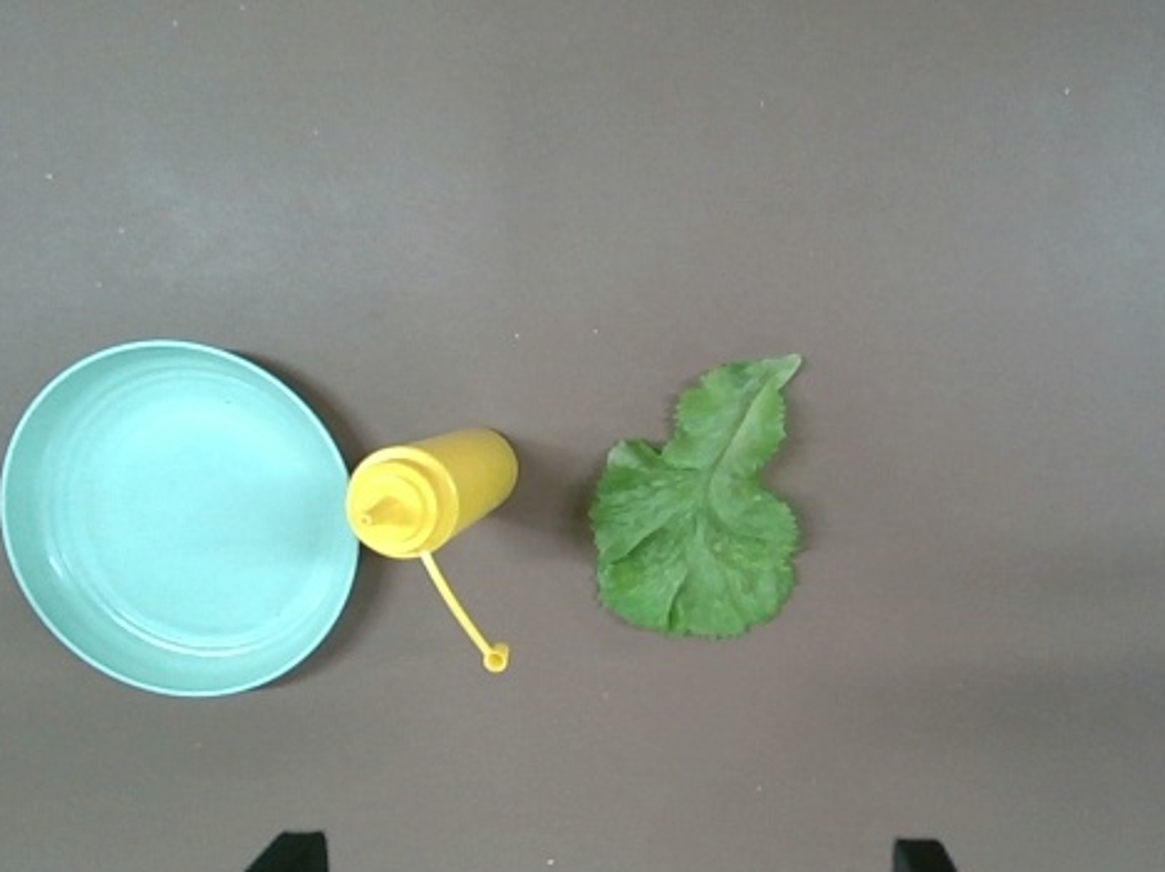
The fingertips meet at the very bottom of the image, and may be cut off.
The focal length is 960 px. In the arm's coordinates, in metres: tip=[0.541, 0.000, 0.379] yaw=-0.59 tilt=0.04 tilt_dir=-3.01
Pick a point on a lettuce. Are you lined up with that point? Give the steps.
Lettuce: at (700, 509)
Spot straight below the gripper: (676, 524)
Gap right in the picture: about 0.013 m
Gap up in the picture: about 0.009 m
Picture right, in the arm's axes = (cos(yaw), sin(yaw)) = (cos(-0.59), sin(-0.59)) = (0.831, -0.556)
Picture up, in the arm's axes = (-sin(yaw), cos(yaw)) = (0.556, 0.831)
Move = gap right * picture right + gap up * picture up = 0.013 * (0.831, -0.556) + 0.009 * (0.556, 0.831) = (0.016, 0.000) m
Target = tip + move = (0.541, 0.000) + (0.016, 0.000) = (0.557, 0.000) m
Length of the move = sqrt(0.016^2 + 0.000^2) = 0.016 m
Lined up (within 0.02 m)? 0.016 < 0.02, so yes
